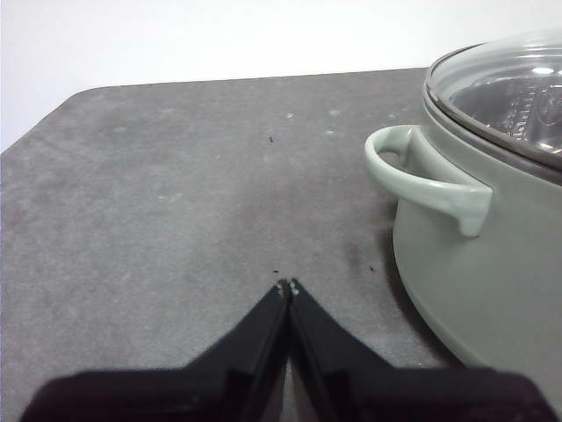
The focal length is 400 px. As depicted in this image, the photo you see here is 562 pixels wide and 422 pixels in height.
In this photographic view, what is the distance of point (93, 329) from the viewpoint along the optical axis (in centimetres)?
26.7

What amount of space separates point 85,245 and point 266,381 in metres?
0.305

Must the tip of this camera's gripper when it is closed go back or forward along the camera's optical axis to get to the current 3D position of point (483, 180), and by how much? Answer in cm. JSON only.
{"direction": "forward", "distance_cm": 3.6}

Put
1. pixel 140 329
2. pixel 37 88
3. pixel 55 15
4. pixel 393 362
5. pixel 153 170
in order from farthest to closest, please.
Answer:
pixel 37 88
pixel 55 15
pixel 153 170
pixel 140 329
pixel 393 362

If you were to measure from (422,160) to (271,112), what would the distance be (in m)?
0.417

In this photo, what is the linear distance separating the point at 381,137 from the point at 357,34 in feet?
1.930

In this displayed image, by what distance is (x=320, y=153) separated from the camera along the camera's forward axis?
471 mm

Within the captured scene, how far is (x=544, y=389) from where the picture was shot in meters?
0.173

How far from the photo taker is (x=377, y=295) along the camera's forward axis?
28.1 centimetres

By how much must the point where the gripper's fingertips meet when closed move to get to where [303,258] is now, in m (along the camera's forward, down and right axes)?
(0.185, 0.010, 0.013)

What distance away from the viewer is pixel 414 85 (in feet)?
2.161

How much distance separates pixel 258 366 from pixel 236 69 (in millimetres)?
728

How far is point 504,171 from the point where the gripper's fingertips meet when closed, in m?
0.100

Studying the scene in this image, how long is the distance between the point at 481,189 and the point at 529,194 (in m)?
0.018

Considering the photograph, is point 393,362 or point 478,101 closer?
point 393,362

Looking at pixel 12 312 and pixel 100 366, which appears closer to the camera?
pixel 100 366

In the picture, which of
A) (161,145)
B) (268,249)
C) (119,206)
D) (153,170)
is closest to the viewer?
(268,249)

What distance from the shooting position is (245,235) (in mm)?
345

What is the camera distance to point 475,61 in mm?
263

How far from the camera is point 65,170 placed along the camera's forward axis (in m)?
0.464

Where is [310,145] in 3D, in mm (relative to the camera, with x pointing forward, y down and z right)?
(489, -81, 28)

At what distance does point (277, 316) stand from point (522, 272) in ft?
0.384

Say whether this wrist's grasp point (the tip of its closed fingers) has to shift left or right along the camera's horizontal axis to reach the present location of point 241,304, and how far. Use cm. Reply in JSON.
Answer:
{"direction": "left", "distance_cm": 3.2}

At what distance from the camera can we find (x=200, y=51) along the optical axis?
71.9cm

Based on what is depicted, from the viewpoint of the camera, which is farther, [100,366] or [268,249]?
[268,249]

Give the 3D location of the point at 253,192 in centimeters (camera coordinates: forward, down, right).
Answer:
(40.5, -2.0, -3.5)

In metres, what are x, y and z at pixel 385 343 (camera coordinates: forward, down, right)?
(0.248, 0.082, 0.061)
